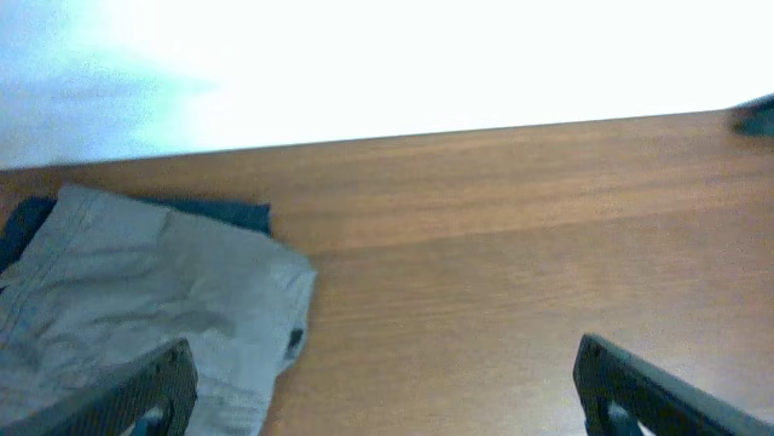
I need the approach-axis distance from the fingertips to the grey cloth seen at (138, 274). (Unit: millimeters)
Looks like 239mm.
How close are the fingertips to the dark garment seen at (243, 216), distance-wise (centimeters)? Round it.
About 38cm from the dark garment seen at (243, 216).
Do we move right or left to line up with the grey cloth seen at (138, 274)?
left
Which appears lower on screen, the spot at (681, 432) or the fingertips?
The spot at (681, 432) is lower in the shot.
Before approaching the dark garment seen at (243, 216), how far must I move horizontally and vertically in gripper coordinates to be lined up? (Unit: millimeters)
Go 163mm left and 119mm down.
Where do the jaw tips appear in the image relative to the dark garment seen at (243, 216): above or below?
The jaw tips appear below the dark garment seen at (243, 216) in the image.
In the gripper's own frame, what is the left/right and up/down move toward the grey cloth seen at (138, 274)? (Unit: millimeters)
You'd move 239mm left and 139mm down.
